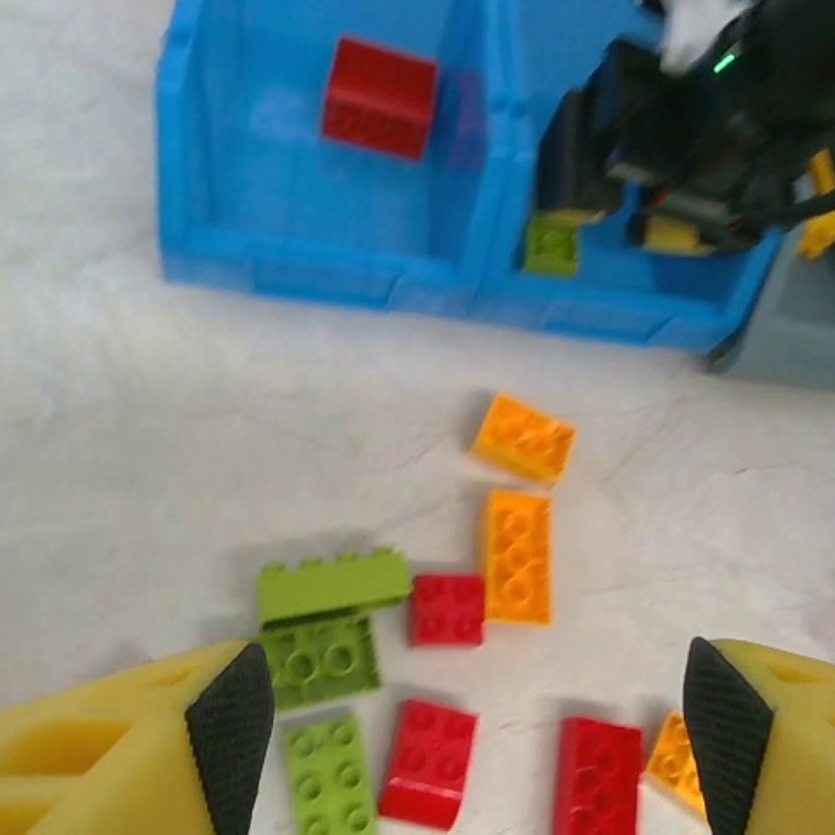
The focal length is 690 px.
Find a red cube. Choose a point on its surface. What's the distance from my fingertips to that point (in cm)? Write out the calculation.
Where the fingertips would meet: at (477, 678), depth ≈ 9.3 cm
Red cube: at (380, 108), depth ≈ 40.2 cm
Ahead = object depth - fingertip depth = 40.2 - 9.3 = 30.9 cm
Right of the fingertips ≈ -5.5 cm
Down from the fingertips ≈ -21.9 cm
Distance = √(ahead² + right² + down²) = √(30.9² + (-5.5)² + (-21.9)²) = 38.3 cm
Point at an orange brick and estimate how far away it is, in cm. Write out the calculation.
Pixel: (519, 517)
Edges: (516, 493), (516, 621)
Apparent span = 621 - 493 = 128 px
True span ≈ 6.2 cm
Distance from the camera = focal length × true span / apparent span = 690 × 6.2 / 128 = 33.4 cm
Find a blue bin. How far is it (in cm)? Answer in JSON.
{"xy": [279, 209], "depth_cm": 39.4}
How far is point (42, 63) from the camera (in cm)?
39.4
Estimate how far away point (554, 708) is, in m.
0.322
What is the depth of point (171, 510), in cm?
31.2
